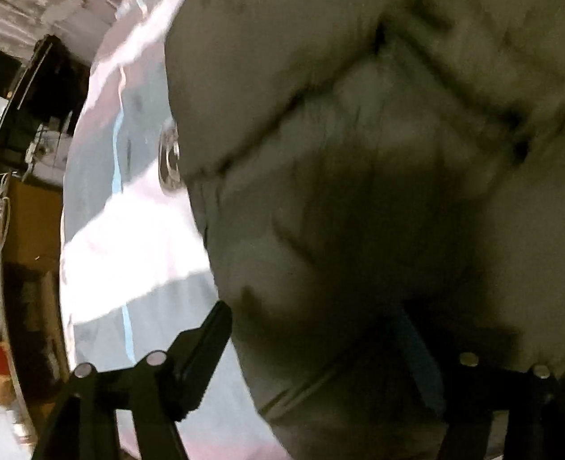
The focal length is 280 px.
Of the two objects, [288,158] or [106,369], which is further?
[106,369]

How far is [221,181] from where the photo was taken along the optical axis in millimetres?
181

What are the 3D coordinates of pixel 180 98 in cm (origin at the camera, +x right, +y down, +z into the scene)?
(-7.7, -9.6, 17.6)

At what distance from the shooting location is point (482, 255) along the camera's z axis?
0.332 ft

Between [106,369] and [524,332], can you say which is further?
[106,369]

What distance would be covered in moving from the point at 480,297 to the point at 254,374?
12.5 centimetres

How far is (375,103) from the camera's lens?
140mm

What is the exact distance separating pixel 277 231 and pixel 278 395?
0.294ft

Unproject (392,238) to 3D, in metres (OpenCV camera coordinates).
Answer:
(0.052, 0.004, 0.123)

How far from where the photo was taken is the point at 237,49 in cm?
14.1

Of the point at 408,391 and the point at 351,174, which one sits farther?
the point at 351,174

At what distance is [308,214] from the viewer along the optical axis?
0.142 metres

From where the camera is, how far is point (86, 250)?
0.314 meters

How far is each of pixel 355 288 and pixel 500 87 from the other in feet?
0.414

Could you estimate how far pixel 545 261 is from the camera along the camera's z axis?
0.276 ft

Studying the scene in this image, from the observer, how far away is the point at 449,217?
0.367 feet

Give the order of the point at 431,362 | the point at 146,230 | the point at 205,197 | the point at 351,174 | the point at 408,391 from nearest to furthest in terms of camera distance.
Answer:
the point at 431,362 < the point at 408,391 < the point at 351,174 < the point at 205,197 < the point at 146,230

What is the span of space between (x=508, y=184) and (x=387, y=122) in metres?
0.074

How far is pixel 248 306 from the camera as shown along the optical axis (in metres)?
0.147

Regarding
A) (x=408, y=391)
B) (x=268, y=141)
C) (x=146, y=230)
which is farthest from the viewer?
(x=146, y=230)

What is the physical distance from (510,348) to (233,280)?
0.156 m

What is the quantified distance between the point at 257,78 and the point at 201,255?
0.457 feet

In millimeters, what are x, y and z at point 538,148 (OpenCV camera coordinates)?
(129, -44, 90)
